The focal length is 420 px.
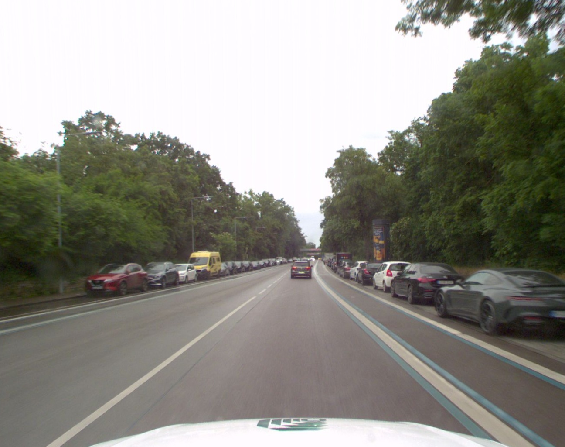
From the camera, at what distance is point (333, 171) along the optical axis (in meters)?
44.5

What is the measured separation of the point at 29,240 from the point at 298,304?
452 inches

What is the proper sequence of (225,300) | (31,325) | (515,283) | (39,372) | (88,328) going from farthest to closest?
1. (225,300)
2. (31,325)
3. (88,328)
4. (515,283)
5. (39,372)

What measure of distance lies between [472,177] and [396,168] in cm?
2662

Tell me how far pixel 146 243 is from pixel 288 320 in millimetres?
22738

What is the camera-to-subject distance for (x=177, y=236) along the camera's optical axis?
3995 cm

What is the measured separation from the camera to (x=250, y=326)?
9.55 meters

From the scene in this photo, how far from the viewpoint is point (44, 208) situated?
56.9 feet

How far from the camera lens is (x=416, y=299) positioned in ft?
47.2

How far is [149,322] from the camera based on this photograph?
10757mm

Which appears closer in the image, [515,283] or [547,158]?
[515,283]

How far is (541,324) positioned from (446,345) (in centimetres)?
197

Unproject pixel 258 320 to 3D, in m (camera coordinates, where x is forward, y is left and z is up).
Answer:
(10.54, 0.61, -2.43)

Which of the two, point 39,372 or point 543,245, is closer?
point 39,372

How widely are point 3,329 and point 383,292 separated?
14939mm

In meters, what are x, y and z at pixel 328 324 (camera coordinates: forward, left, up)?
(9.88, -1.08, -2.38)

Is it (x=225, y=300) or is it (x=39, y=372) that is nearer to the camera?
(x=39, y=372)

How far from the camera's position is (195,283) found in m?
30.8

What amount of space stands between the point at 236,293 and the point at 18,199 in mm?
9746

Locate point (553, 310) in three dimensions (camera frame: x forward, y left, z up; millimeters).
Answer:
(7636, -4992, -1594)

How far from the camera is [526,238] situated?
22.5 m

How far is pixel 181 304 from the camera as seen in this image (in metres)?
15.4

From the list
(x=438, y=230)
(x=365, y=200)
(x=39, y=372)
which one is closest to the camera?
(x=39, y=372)
